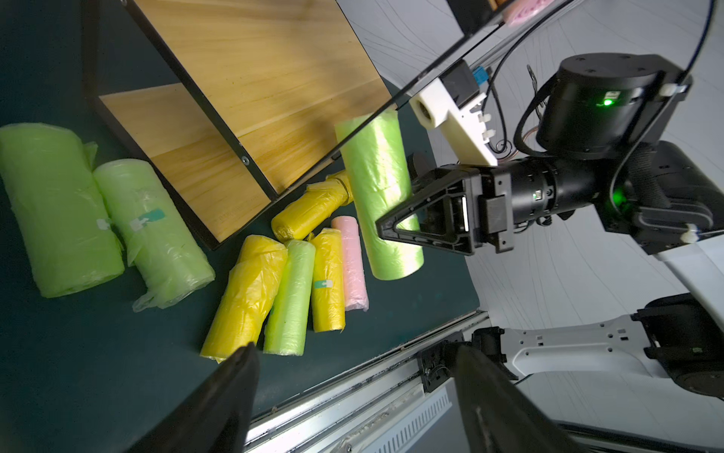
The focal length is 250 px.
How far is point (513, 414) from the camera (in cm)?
6.5
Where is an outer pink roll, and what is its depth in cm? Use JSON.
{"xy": [345, 224], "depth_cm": 44.1}
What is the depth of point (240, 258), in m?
0.316
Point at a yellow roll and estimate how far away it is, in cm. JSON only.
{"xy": [255, 276], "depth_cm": 29.5}
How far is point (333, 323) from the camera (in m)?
0.355
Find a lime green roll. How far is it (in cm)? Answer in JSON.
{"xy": [373, 154], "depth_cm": 19.3}
